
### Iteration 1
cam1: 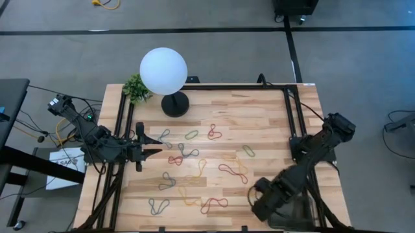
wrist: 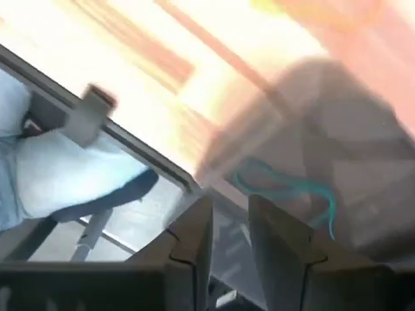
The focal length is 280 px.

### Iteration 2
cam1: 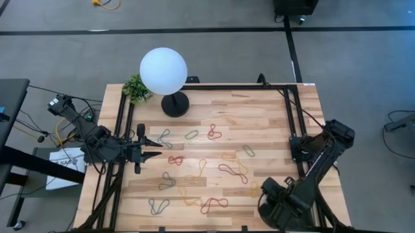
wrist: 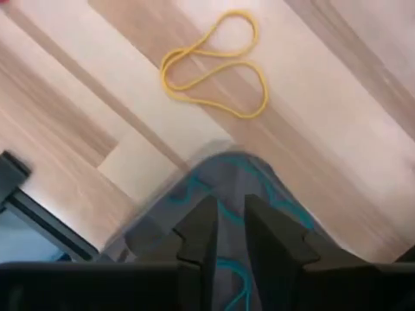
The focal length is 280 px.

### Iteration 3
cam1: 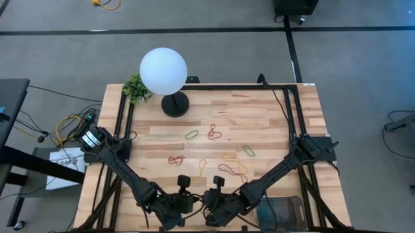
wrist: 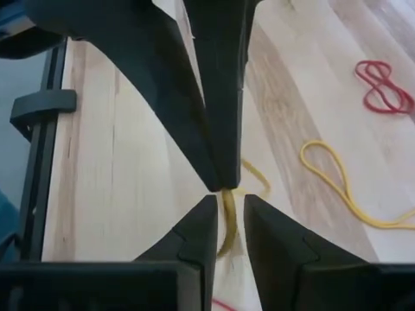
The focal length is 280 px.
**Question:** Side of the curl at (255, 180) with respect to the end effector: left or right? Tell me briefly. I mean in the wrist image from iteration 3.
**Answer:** The answer is right.

